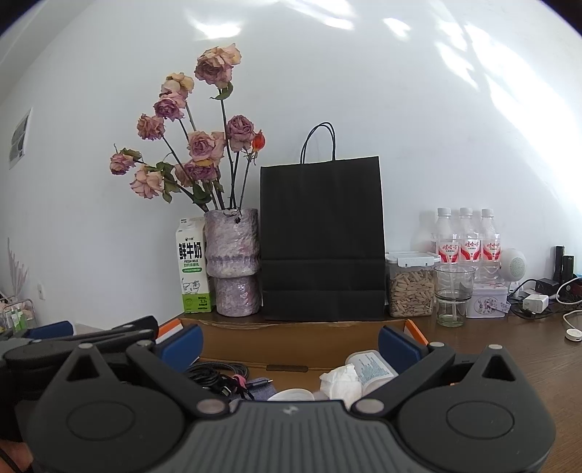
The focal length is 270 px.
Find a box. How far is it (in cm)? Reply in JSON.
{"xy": [196, 291], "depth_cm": 62.7}
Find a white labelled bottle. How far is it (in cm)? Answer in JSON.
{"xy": [445, 237], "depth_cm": 53.2}
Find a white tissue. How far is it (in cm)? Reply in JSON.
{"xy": [340, 383], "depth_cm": 20.8}
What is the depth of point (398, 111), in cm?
54.6
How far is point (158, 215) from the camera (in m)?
0.730
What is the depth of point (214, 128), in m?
0.651
